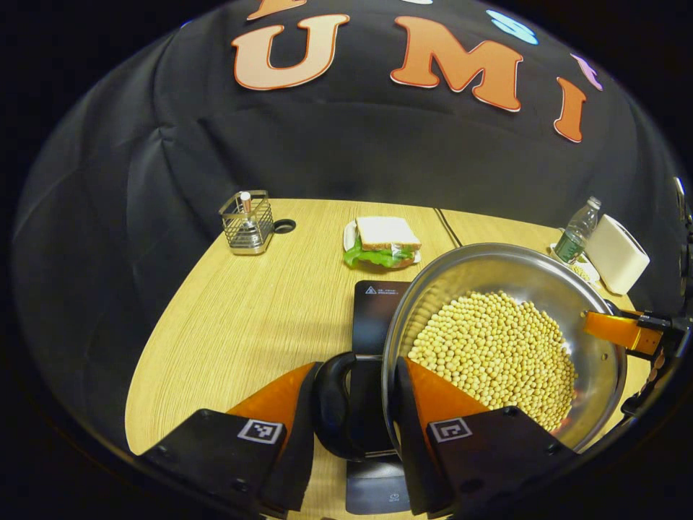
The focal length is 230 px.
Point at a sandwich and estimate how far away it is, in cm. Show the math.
Position in the image: (389, 244)
Edges: (355, 241), (421, 242)
Size in pixels = √((421 − 355)² + (242 − 241)²) = 66 px
True size ≈ 11.7 cm
Distance = focal length × true size ÷ size in pixels = 230 × 11.7 ÷ 66 = 40.8 cm
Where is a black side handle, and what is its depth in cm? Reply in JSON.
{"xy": [331, 396], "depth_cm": 10.2}
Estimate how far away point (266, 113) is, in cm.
43.7
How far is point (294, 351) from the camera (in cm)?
26.0
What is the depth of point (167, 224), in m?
0.477
